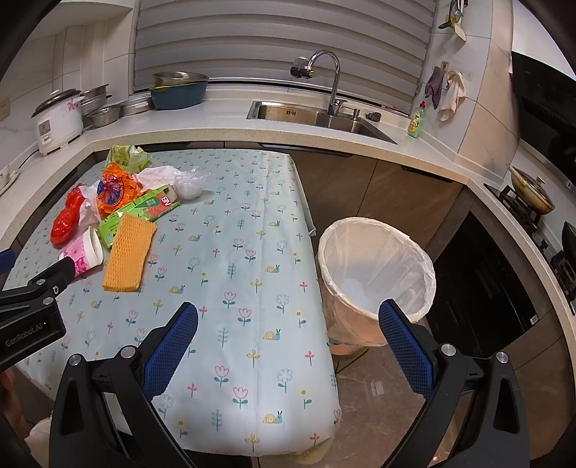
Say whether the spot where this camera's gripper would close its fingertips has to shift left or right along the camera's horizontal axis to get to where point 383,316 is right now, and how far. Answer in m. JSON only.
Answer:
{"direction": "right", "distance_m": 0.047}

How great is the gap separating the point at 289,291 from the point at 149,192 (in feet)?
1.026

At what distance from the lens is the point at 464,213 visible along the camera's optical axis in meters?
0.788

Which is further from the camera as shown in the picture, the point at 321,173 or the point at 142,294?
the point at 321,173

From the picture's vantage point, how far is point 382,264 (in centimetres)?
50.9

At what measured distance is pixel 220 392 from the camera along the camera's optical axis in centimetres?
18.4

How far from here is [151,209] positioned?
34.0cm

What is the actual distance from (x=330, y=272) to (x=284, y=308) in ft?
0.939

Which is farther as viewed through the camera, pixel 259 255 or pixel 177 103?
pixel 177 103

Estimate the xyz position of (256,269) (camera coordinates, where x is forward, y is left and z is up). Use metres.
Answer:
(0.308, 0.046, -0.038)

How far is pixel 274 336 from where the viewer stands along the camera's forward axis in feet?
0.791

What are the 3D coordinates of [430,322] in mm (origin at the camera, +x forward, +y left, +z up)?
(989, -769, -439)

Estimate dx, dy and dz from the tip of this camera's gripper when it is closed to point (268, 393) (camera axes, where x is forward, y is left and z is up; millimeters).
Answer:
(63, 23, -120)

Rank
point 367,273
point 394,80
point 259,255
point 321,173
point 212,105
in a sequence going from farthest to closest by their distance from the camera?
1. point 394,80
2. point 212,105
3. point 321,173
4. point 367,273
5. point 259,255

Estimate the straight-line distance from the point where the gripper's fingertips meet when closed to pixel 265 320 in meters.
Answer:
0.140

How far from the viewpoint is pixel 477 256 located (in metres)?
0.711

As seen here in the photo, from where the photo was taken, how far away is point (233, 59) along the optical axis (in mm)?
824

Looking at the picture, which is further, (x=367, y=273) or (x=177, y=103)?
(x=177, y=103)

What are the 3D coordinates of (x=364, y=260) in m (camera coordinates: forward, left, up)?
(0.528, -0.185, -0.044)

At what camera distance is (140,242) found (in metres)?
0.290

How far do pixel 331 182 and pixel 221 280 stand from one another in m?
0.575

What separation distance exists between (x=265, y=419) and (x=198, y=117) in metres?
0.823

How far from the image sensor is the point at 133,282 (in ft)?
0.796

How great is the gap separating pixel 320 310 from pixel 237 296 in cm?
10.8

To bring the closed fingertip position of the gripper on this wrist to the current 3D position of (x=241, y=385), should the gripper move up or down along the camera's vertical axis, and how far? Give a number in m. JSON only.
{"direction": "down", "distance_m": 0.112}

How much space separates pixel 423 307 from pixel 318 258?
205 mm

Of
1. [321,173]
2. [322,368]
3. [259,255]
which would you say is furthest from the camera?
[321,173]
